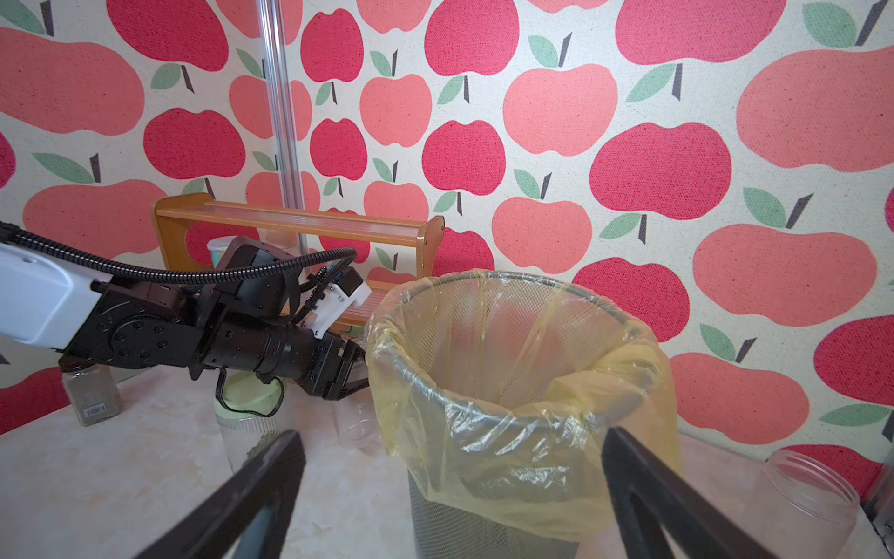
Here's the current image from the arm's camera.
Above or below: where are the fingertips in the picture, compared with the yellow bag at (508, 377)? Below
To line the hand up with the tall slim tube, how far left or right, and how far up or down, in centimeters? Right 29.5 centimeters and down 18.3 centimeters
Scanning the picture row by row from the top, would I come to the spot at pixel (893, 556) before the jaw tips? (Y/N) N
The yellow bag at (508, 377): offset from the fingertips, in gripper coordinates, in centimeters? Right 7.7 centimeters, down 21.8 centimeters and forward 25.3 centimeters
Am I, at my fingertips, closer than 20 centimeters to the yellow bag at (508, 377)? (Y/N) N
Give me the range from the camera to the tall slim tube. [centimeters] Roughly 25.8 centimeters
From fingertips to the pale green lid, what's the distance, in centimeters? Roughly 37.8 centimeters
